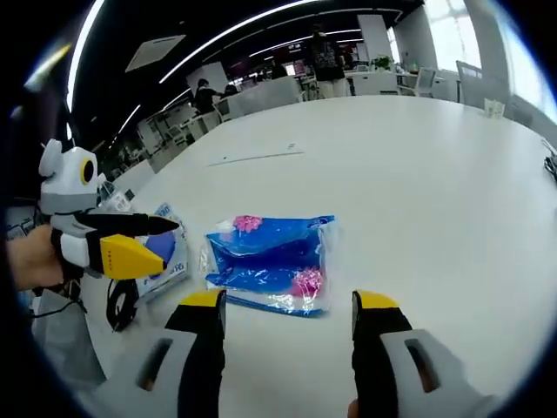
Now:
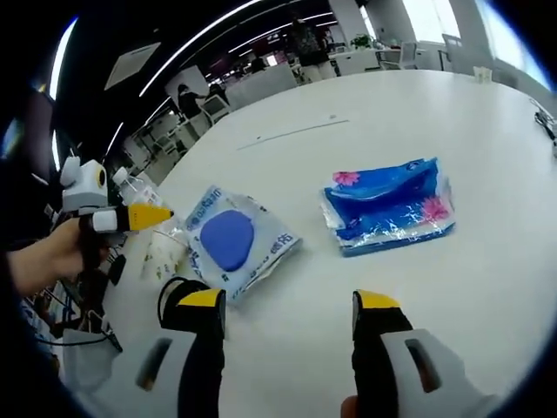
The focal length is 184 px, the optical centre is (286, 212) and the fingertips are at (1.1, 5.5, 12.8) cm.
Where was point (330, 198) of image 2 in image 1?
[212, 243]
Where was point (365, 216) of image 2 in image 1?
[237, 269]
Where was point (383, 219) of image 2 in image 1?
[253, 276]
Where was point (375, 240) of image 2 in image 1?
[235, 294]
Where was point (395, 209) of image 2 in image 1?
[275, 269]
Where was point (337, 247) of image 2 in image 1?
[205, 288]
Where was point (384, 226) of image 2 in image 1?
[249, 285]
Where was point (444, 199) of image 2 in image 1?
[323, 275]
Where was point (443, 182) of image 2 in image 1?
[329, 255]
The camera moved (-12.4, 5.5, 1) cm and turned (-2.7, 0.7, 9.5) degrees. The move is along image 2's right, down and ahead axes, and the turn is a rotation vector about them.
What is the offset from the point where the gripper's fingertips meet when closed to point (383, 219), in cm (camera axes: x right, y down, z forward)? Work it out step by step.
Match in image 1: (253, 276)
Lens distortion: too large to triangulate
Estimated depth ≈ 16.6 cm
Right of the camera ≈ 9.7 cm
Down from the camera ≈ 0.7 cm
From the fingertips = (right, down, depth) - fingertips = (9.7, 0.7, 16.6) - (1.1, 5.5, 12.8) = (8.6, -4.8, 3.8) cm
If I closed now, would that point be between the fingertips? no
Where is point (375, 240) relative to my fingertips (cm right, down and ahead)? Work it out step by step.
Match in image 1: (235, 294)
Lens distortion: too large to triangulate
Estimated depth ≈ 15.8 cm
Right of the camera ≈ 8.4 cm
Down from the camera ≈ 2.7 cm
From the fingertips = (right, down, depth) - fingertips = (8.4, 2.7, 15.8) - (1.1, 5.5, 12.8) = (7.3, -2.8, 3.0) cm
If I closed now, would that point be between the fingertips? no
